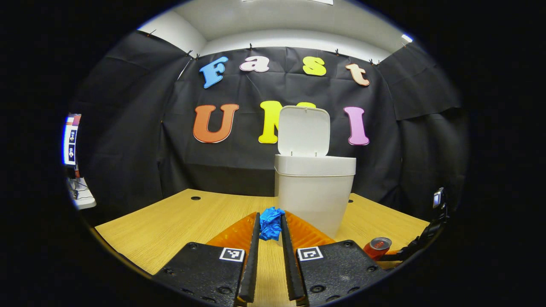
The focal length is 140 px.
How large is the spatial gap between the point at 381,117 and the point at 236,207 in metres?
1.06

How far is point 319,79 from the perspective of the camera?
0.74 m

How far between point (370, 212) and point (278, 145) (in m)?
0.50

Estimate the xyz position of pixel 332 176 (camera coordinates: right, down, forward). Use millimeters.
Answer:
(121, 47, 251)

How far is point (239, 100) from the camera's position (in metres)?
0.74

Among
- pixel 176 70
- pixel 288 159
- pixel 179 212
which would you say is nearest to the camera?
pixel 288 159

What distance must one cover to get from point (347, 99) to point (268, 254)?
0.98 m

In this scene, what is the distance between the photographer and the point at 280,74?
749mm

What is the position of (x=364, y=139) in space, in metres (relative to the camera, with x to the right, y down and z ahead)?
(0.577, -0.113, 0.705)

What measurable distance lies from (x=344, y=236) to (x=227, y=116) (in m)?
0.84

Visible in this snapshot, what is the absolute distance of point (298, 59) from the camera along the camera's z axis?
0.74 metres

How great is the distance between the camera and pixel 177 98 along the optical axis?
0.69 meters

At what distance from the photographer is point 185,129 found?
708 mm

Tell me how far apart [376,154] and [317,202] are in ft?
2.38

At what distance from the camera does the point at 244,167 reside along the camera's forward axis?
0.71 meters

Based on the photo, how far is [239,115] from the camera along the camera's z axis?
0.74 m

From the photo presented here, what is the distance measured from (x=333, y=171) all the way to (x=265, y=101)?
654 millimetres

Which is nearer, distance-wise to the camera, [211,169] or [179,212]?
[179,212]

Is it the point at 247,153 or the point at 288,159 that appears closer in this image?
the point at 288,159

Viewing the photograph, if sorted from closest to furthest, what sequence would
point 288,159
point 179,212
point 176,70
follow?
point 288,159 → point 179,212 → point 176,70

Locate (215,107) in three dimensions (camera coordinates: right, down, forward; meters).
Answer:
(-0.346, -0.334, 0.739)

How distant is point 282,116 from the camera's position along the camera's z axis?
1.387 feet

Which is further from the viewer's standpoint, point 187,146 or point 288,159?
point 187,146
